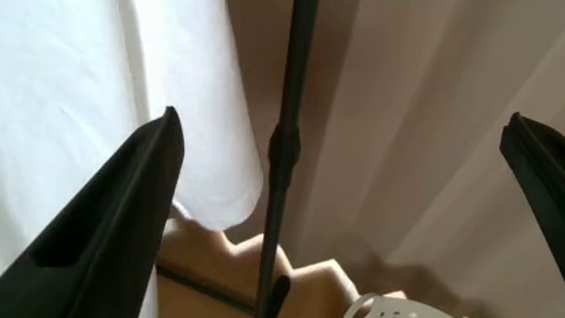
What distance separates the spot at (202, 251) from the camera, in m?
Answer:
1.250 meters.
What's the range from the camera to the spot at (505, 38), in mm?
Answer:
545 millimeters.
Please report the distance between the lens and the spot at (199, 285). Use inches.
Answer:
47.0 inches.
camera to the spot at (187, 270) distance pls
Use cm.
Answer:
121.0 centimeters.
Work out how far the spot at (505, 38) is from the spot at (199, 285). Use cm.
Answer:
95.7 centimeters.
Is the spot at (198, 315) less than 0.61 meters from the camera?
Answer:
No.
